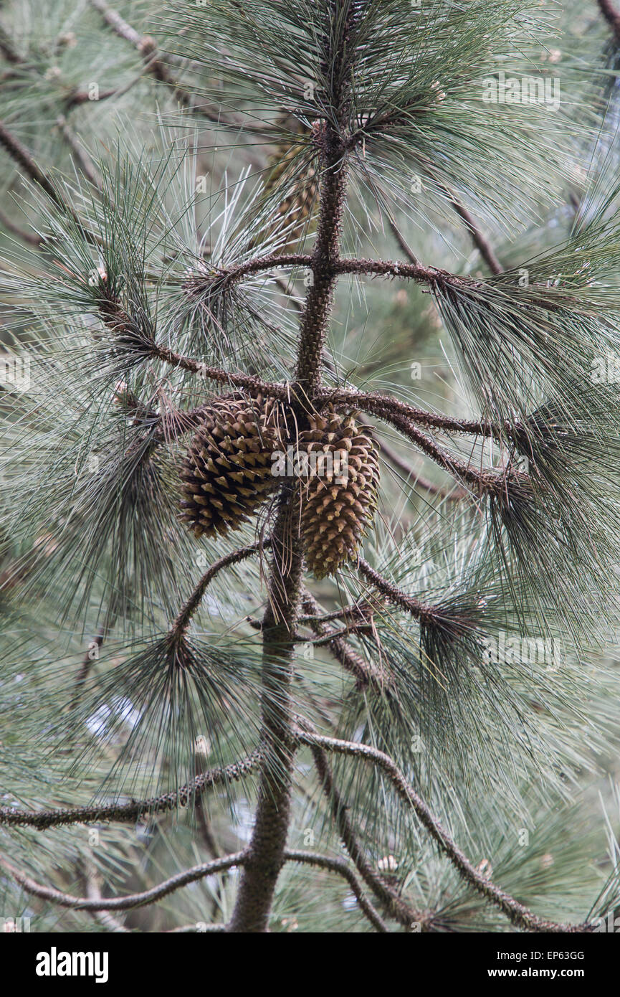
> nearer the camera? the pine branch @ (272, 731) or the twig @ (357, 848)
The pine branch is the nearer one.
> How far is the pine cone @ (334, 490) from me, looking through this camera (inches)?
Somewhere near 56.0 in.
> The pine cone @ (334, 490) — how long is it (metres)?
Around 0.193 m long.
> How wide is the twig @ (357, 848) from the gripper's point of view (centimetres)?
Close to 2.1 cm.
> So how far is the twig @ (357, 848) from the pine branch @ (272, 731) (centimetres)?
Around 36.4 cm.
